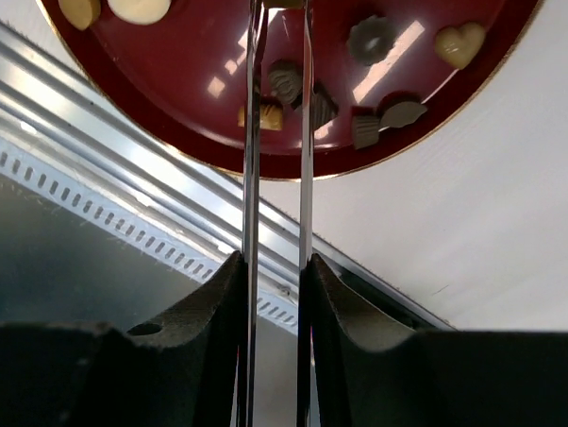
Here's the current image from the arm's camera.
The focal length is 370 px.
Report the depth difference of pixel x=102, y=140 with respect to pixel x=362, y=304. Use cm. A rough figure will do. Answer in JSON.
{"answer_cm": 21}
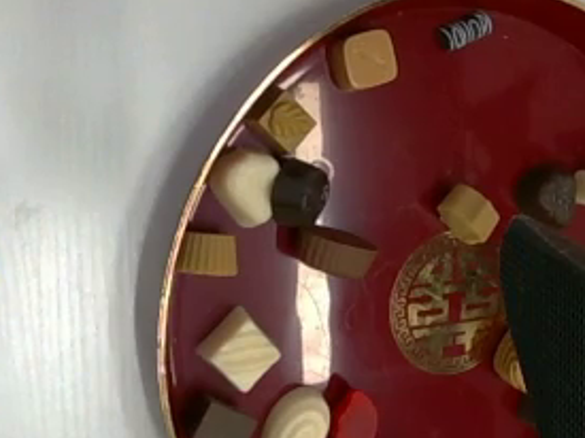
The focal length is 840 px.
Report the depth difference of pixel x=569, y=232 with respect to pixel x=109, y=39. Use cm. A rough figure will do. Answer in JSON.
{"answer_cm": 10}
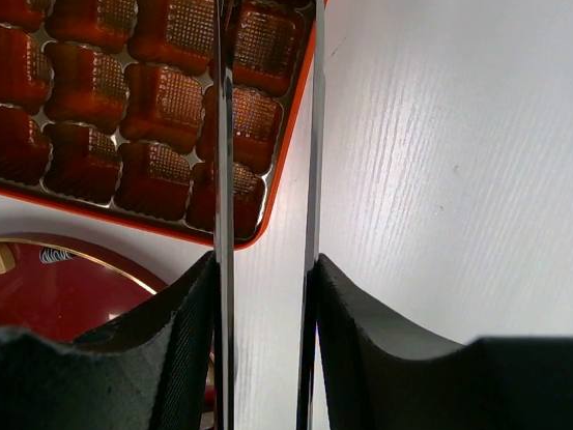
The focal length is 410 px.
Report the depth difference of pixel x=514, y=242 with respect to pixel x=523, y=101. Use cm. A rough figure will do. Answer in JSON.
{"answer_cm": 4}
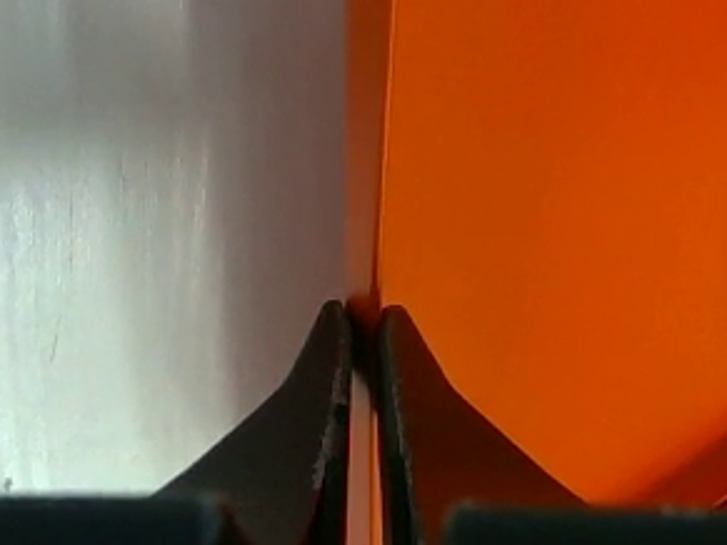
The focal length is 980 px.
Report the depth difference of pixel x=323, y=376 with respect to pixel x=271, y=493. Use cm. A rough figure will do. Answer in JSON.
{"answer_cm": 3}
